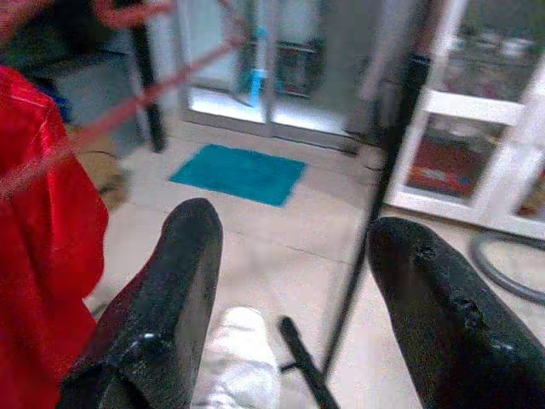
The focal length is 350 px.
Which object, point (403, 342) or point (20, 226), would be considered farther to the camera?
point (20, 226)

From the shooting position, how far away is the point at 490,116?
937mm

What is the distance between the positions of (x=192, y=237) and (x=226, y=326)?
81.0cm

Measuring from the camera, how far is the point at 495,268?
1.028 metres

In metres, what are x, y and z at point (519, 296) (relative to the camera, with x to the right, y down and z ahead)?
(0.705, 0.267, 0.975)

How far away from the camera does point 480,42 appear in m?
0.898

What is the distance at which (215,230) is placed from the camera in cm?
9.0

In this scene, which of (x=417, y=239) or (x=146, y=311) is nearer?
(x=146, y=311)

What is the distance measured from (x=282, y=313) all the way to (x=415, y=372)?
86.6cm

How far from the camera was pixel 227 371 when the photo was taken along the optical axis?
2.273 feet

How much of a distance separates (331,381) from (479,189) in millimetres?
740

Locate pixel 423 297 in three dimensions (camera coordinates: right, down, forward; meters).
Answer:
(0.032, 0.020, 0.072)

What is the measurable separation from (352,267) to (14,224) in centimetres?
43.0

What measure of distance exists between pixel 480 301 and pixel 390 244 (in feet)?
0.094

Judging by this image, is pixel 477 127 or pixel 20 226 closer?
pixel 20 226

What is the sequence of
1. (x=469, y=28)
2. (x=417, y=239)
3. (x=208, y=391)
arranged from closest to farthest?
(x=417, y=239) < (x=208, y=391) < (x=469, y=28)

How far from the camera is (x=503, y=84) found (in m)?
0.922

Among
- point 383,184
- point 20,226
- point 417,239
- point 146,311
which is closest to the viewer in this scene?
point 146,311

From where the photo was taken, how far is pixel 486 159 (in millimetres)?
1030

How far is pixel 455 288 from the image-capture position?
65 mm

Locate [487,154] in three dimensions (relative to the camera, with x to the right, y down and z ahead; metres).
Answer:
(0.646, -0.141, 1.021)

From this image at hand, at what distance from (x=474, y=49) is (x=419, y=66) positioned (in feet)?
2.505

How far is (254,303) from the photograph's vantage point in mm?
924
